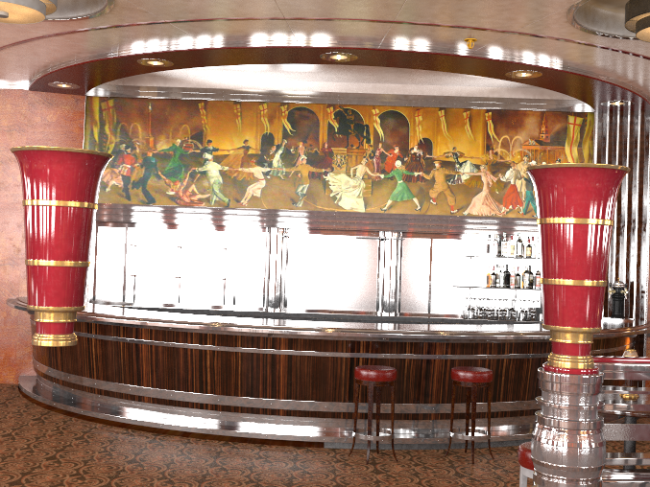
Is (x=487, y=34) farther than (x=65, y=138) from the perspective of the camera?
No

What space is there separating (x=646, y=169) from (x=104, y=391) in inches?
262

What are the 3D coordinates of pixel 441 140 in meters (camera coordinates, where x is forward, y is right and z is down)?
(10.46, 1.43, -1.27)

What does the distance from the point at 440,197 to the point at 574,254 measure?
7357 millimetres

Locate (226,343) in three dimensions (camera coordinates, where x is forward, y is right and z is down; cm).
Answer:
(762, -89, 90)

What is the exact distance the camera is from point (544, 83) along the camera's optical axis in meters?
8.85

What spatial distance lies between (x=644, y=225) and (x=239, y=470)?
6.03 metres

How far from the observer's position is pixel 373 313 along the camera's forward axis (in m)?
10.5

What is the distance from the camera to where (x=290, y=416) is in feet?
24.9

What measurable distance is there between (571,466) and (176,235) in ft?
26.7

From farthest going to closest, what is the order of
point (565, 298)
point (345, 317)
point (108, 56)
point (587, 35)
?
point (345, 317)
point (108, 56)
point (587, 35)
point (565, 298)

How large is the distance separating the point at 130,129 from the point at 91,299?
86.1 inches

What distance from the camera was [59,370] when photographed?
348 inches

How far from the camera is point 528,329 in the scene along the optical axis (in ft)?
26.3

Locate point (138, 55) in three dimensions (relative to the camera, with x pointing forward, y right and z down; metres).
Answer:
(8.20, -1.80, -1.82)

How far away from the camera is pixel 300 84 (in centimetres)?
1044

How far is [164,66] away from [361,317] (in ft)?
12.2

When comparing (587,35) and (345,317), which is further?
(345,317)

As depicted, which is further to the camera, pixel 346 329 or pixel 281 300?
pixel 281 300

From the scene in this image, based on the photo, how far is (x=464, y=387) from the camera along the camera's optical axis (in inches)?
304

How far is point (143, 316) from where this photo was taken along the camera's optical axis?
7.80 metres

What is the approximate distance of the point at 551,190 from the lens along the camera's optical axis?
3.17 m

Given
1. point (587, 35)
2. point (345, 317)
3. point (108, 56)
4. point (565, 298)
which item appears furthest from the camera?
point (345, 317)
